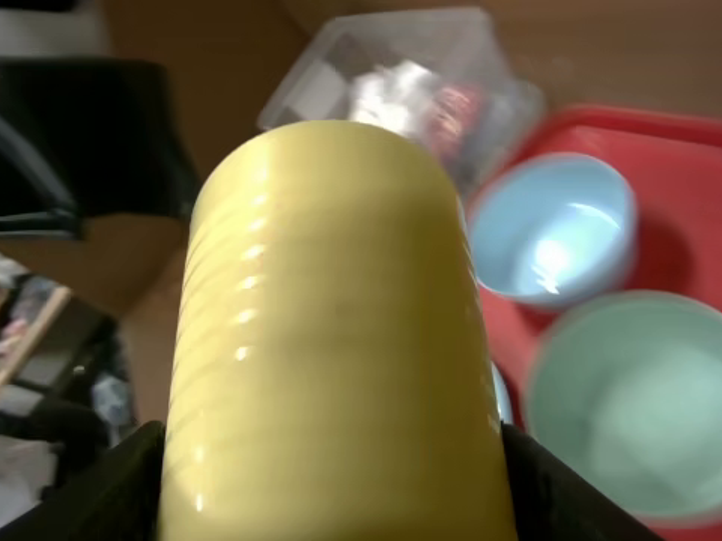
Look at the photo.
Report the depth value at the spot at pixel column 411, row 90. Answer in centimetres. 59.6cm
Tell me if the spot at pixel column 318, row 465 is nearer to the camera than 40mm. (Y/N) N
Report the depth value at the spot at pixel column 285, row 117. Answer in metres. 0.686m
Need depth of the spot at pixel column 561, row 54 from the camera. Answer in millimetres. 499mm
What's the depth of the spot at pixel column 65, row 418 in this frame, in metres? 2.271m
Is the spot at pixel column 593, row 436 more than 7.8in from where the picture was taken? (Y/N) Y
